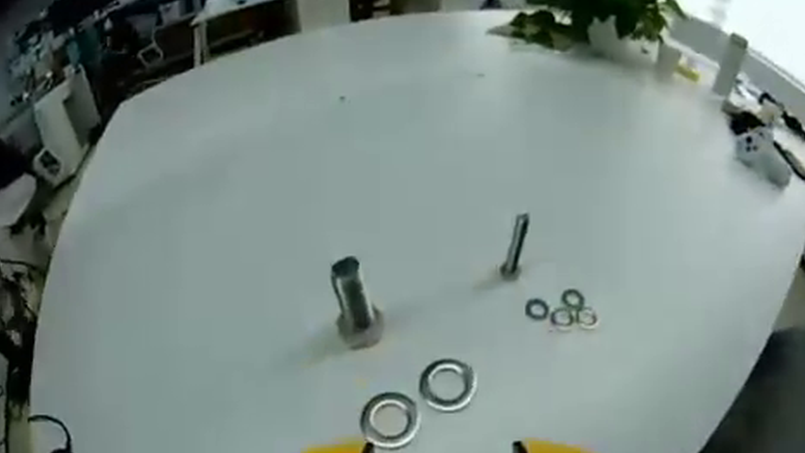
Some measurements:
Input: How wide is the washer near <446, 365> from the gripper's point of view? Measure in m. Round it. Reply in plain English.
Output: Close to 0.03m.
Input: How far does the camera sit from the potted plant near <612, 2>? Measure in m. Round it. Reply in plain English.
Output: Looks like 0.55m.
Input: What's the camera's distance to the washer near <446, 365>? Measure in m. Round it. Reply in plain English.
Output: I'd estimate 0.23m.
